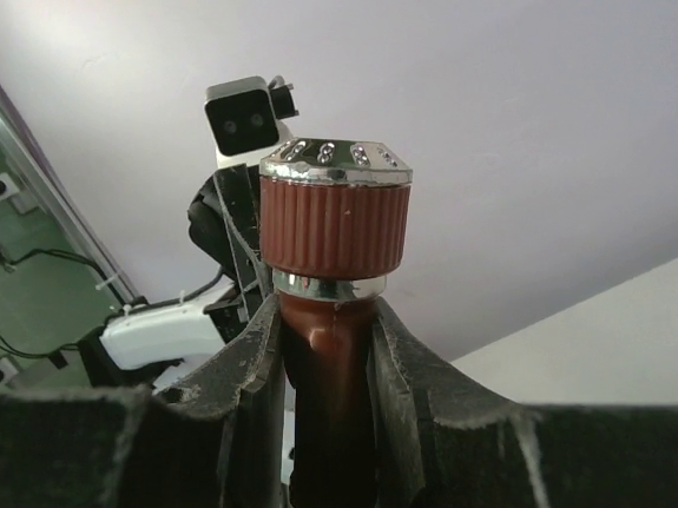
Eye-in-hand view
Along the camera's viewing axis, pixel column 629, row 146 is 72 centimetres out.
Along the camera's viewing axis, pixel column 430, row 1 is 64 centimetres out.
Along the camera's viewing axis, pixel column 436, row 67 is 67 centimetres out.
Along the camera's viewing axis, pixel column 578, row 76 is 68 centimetres out.
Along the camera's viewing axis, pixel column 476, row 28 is 66 centimetres out.
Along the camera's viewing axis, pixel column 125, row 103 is 67 centimetres out.
